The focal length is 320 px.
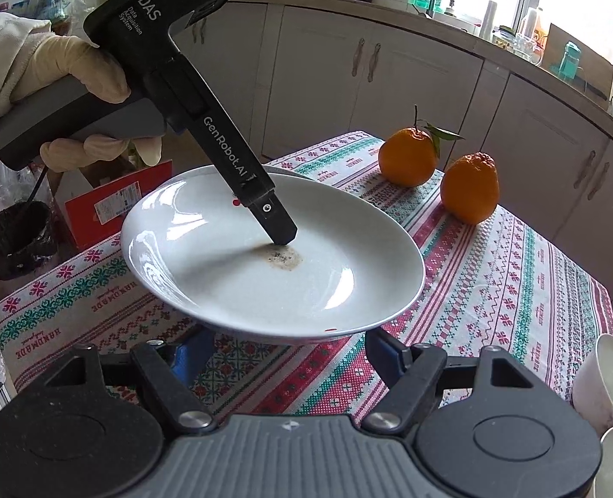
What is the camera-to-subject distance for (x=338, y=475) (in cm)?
4.1

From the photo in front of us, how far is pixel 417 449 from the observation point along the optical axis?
0.05 m

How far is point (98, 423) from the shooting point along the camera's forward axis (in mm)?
45

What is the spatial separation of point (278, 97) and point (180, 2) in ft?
3.85

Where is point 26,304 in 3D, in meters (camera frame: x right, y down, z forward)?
(-0.211, 0.042, 0.170)

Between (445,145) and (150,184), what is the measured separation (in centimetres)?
88.8

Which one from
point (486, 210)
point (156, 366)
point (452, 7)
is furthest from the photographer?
point (452, 7)

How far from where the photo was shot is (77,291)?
0.20m

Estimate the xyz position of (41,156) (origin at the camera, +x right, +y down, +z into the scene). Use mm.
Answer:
(-163, -59, 141)

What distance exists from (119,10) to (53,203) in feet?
3.13

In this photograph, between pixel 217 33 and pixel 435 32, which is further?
pixel 217 33

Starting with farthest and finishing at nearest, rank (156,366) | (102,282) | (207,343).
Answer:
(102,282)
(207,343)
(156,366)

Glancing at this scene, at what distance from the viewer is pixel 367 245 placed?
0.19 metres

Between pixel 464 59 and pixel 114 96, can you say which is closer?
pixel 114 96

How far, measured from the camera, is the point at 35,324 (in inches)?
6.44

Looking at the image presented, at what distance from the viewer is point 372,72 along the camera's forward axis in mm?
935

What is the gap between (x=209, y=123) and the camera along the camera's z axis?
13.5 centimetres

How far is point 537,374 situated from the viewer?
0.733 feet

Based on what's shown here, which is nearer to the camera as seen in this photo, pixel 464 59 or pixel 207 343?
pixel 207 343

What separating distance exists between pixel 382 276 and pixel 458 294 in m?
0.15

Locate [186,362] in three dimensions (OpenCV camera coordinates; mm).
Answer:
(-41, 39, 100)

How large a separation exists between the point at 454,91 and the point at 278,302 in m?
0.97

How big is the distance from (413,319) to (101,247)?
267mm
